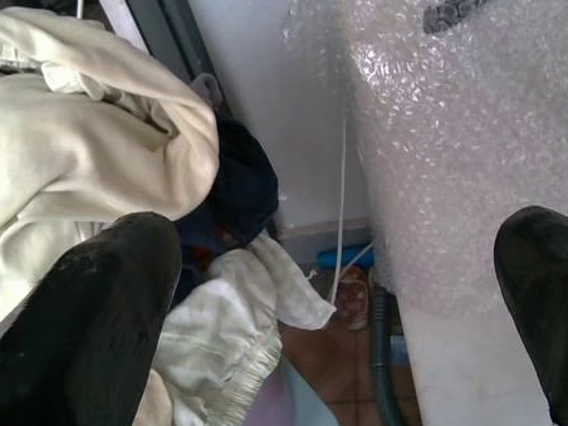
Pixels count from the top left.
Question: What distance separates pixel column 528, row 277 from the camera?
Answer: approximately 3.4 in

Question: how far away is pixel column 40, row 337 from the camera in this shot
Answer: approximately 2.5 in

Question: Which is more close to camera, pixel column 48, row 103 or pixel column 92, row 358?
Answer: pixel column 92, row 358

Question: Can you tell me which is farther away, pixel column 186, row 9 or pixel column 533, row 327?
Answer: pixel column 186, row 9

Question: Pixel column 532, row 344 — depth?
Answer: approximately 3.4 in

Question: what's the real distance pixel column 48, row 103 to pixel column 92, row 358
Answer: approximately 10.9 in

